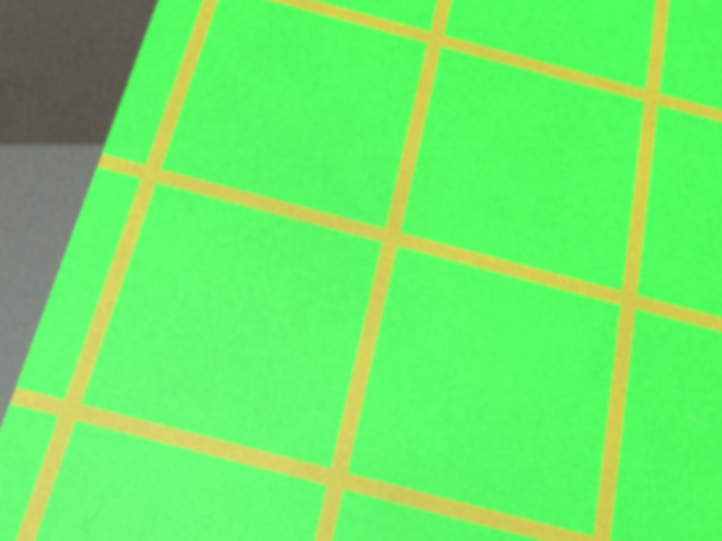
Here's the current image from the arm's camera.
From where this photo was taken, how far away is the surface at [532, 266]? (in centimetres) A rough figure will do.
26 cm
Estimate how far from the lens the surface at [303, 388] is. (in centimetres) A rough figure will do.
24 cm
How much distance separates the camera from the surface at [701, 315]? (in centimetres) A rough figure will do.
26 cm
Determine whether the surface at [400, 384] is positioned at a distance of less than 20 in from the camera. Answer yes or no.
yes
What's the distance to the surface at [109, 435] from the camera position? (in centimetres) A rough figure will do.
22 cm
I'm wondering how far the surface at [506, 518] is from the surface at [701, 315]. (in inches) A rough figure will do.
3 in
